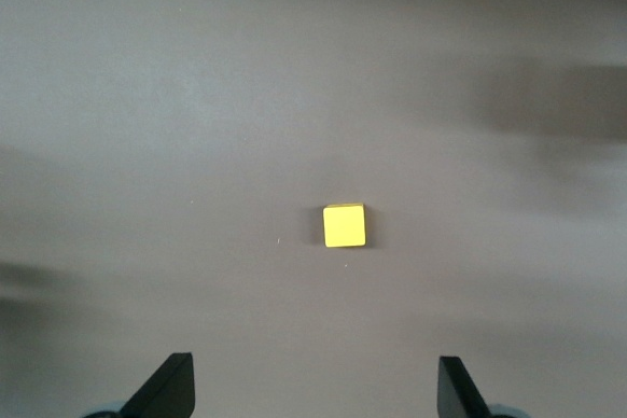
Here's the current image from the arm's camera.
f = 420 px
Q: wrist camera vertical offset from the tool axis to the yellow block
Report lengths in meters.
A: 0.013 m up
Q: How far forward of the tool tip is the yellow block, along the tool axis in meters?
A: 0.356 m
